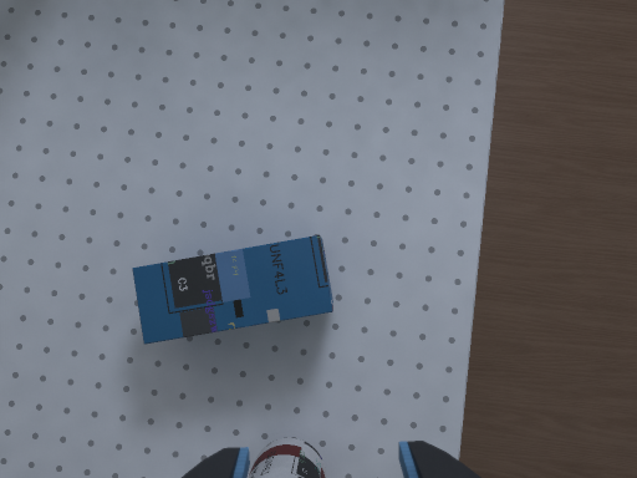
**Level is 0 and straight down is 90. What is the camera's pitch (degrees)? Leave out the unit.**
87

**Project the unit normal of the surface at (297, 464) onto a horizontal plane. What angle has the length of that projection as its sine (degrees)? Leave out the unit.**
90

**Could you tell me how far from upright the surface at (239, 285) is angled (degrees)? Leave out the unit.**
90

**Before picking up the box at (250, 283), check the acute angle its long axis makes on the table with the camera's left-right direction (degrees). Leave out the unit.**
10

